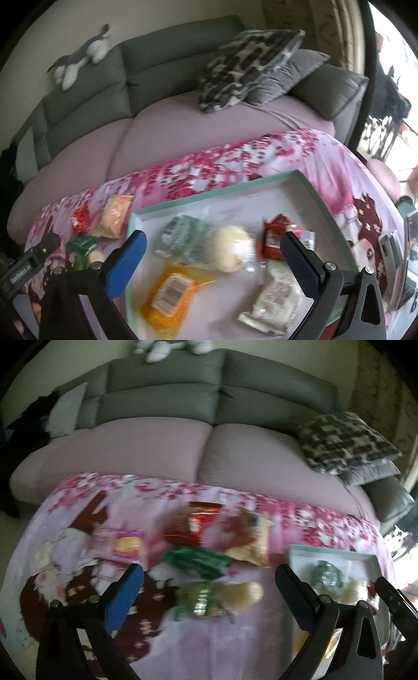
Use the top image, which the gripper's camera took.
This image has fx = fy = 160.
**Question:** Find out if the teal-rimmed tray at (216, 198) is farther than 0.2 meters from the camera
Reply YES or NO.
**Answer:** YES

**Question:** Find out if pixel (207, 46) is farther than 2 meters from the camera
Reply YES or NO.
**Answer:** NO

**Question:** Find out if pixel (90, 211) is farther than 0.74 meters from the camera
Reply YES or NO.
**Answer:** NO

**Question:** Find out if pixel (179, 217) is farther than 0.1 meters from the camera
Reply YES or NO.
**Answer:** YES

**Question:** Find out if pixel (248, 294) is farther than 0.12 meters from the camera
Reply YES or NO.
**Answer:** YES

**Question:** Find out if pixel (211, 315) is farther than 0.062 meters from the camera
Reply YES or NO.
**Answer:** YES

